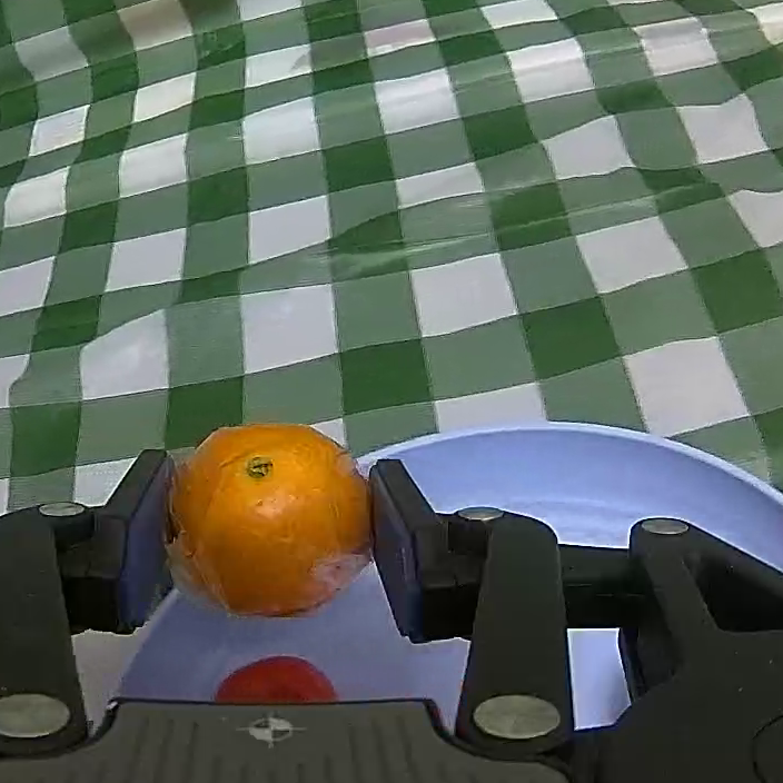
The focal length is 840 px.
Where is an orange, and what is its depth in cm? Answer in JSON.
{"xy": [270, 509], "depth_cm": 12.3}
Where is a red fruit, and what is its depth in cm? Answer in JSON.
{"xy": [270, 681], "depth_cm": 18.0}
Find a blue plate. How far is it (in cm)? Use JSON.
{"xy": [586, 479], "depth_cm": 20.2}
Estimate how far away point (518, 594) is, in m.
0.077
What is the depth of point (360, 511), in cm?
12.8
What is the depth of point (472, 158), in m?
0.324
